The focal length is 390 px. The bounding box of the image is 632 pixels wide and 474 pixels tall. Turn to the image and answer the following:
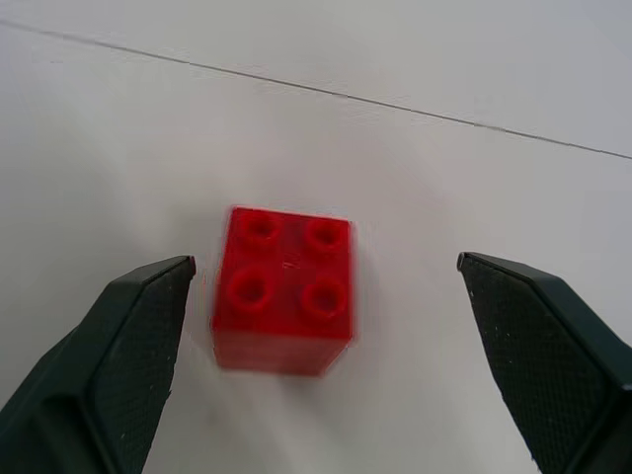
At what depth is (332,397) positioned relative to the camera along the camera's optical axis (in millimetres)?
110

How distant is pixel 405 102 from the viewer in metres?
0.185

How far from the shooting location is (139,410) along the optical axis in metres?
0.068

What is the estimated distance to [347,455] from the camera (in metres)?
0.103

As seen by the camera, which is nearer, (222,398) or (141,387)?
(141,387)

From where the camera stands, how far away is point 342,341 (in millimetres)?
87

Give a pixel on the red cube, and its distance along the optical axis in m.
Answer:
(287, 288), 0.091 m

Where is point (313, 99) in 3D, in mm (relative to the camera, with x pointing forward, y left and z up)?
(174, -1, 61)

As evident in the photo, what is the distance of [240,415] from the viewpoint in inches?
4.14

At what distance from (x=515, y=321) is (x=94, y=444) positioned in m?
0.076

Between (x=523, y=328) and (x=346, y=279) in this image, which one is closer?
(x=523, y=328)

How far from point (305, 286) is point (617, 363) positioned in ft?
0.189

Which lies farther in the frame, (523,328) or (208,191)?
(208,191)

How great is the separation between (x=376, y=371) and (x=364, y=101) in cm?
12.2

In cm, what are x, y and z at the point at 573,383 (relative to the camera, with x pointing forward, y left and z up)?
(6.1, -4.2, -2.4)

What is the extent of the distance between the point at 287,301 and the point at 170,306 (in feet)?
0.084

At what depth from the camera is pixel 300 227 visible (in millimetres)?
100

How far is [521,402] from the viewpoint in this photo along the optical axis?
0.241ft
